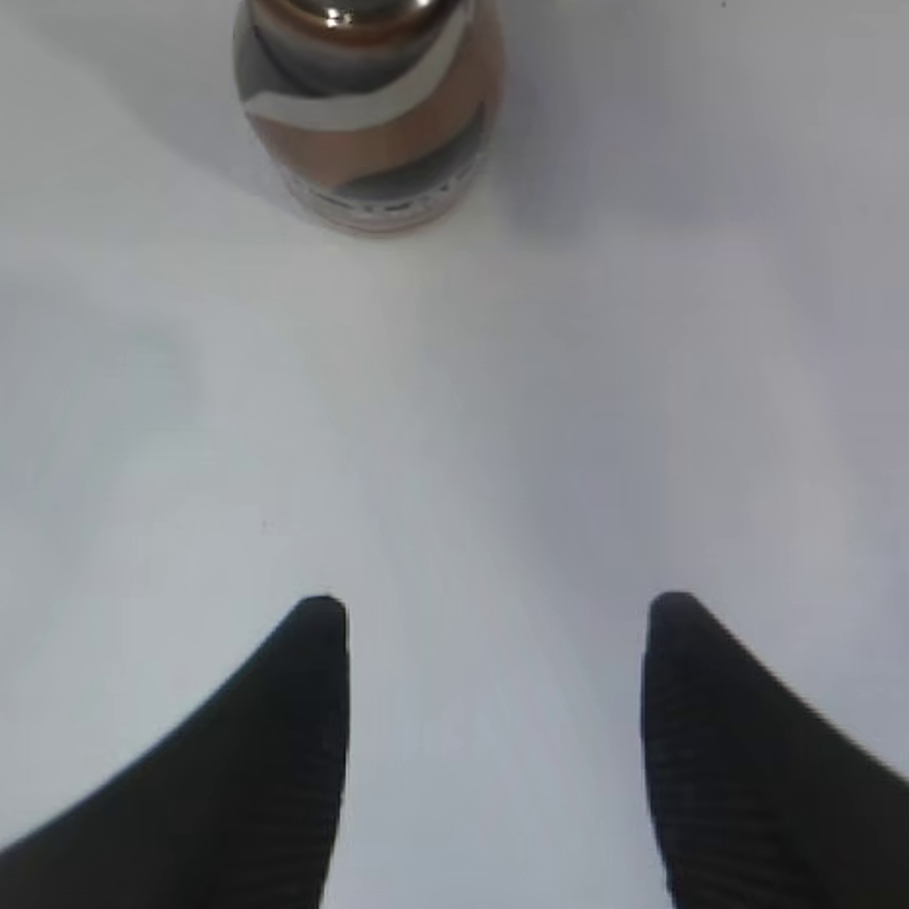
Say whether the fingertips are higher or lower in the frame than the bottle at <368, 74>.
lower
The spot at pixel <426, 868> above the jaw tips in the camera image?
no
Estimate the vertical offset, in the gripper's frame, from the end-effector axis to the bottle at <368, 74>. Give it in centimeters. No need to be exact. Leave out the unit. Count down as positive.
-7
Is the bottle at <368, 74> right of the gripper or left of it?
left
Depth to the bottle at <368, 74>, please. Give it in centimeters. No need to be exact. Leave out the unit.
17
